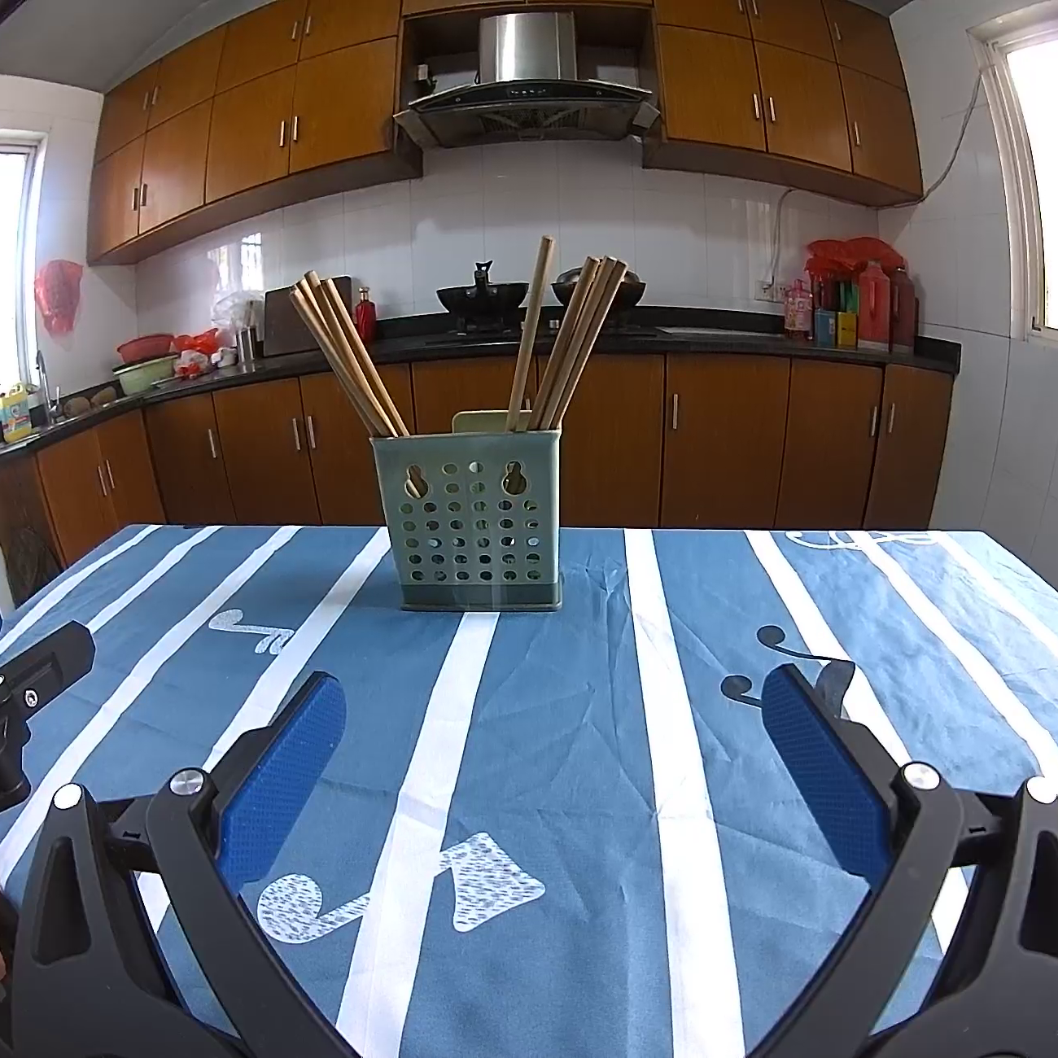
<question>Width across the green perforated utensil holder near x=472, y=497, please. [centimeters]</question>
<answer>12.8 centimeters</answer>
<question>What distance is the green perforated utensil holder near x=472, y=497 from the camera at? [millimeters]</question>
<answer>350 millimeters</answer>
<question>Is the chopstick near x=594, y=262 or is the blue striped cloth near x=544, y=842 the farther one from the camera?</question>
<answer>The chopstick</answer>
